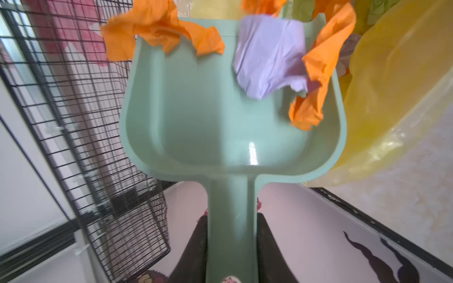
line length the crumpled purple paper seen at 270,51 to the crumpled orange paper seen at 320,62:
35 mm
